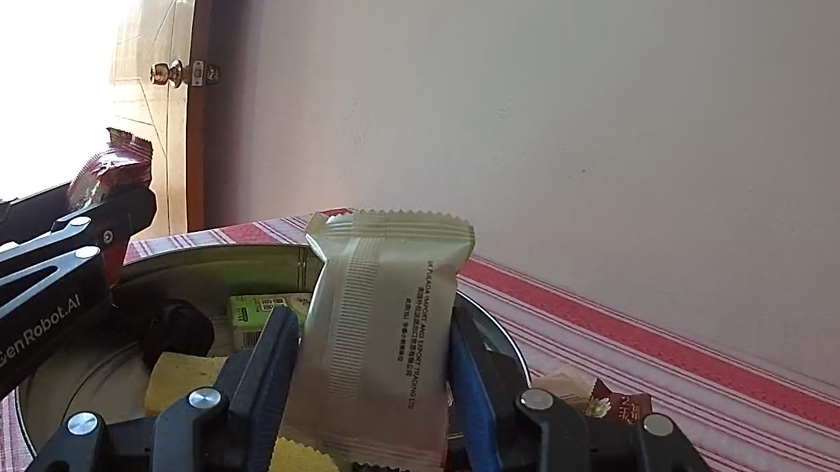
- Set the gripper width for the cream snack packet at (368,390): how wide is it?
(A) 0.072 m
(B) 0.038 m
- B
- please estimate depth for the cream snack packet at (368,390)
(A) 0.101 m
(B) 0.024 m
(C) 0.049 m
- A
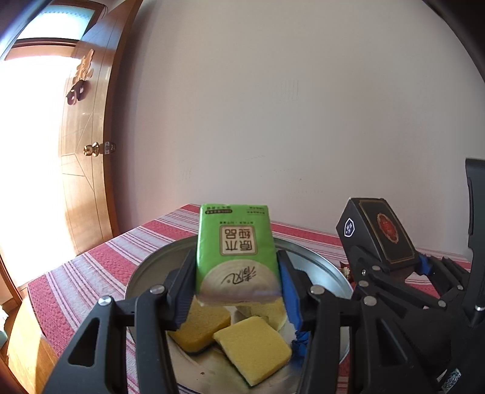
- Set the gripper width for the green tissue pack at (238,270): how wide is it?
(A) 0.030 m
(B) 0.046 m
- B
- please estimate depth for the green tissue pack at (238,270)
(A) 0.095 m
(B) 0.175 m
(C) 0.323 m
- A
